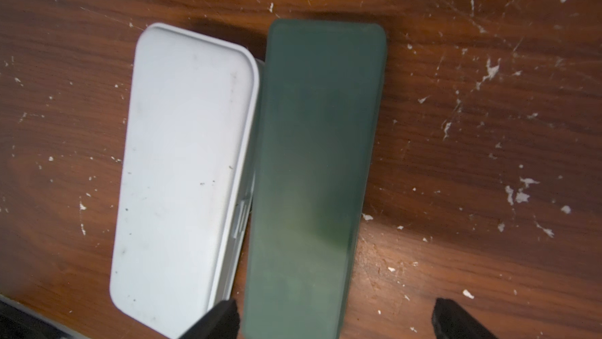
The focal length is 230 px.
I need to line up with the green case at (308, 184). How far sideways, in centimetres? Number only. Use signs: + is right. -1.0
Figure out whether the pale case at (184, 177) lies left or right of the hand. left
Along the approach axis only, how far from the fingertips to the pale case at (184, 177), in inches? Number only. 3.0
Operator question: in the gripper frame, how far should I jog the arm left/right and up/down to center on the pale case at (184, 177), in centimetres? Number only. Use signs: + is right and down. (-9.5, -2.3)
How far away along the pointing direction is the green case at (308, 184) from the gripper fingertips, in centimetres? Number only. 6.2
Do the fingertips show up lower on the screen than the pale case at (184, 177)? yes
